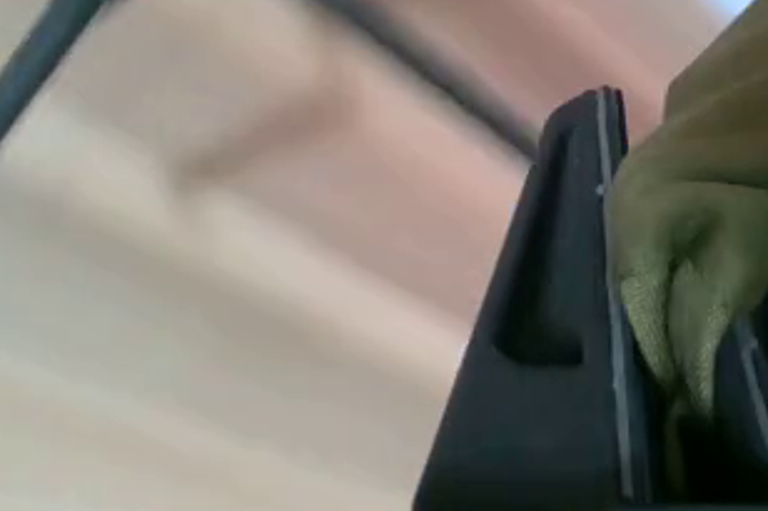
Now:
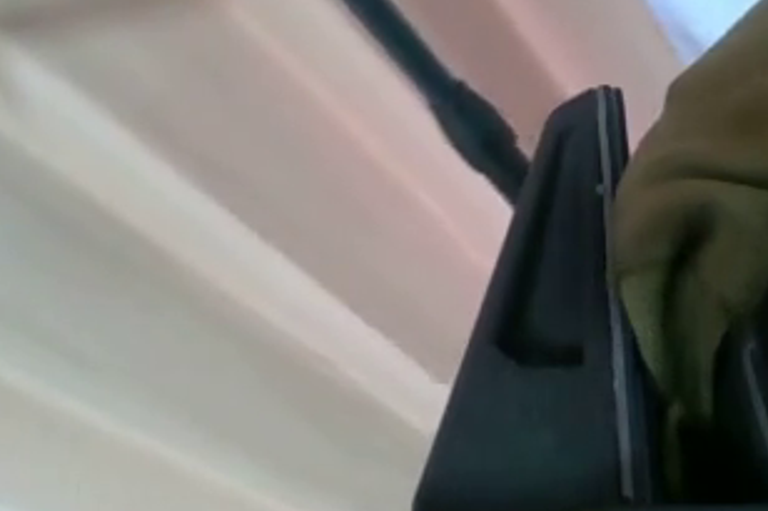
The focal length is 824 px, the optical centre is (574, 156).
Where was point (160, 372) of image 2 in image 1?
[362, 436]
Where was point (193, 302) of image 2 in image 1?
[379, 372]
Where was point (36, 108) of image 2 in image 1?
[225, 230]
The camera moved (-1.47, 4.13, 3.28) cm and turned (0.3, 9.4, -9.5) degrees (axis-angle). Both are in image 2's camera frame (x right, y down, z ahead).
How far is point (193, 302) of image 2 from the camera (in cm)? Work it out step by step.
In image 1: (379, 372)
Lens distortion: small
Corrected for the turn = (379, 372) rotated by (-0.3, -9.4, 9.5) degrees = (193, 340)
Shift in y = 340 − 302 = 38 px
Pixels from centre = 340 − 156 = 184 px
Depth = (focal length × move down − pixels from centre × move ahead) ÷ shift = (824 × 4.13 − 184 × 3.28) ÷ 38 = (3403.12 − 603.52) ÷ 38 = 2799.6 ÷ 38 = 73.7 cm
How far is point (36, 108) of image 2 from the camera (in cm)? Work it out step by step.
In image 1: (225, 230)
Lens distortion: small
Corrected for the turn = (225, 230) rotated by (-0.3, -9.4, 9.5) degrees = (44, 165)
Shift in y = 165 − 108 = 57 px
Pixels from centre = 165 − 156 = 9 px
Depth = (focal length × move down − pixels from centre × move ahead) ÷ shift = (824 × 4.13 − 9 × 3.28) ÷ 57 = (3403.12 − 29.52) ÷ 57 = 3373.6 ÷ 57 = 59.2 cm
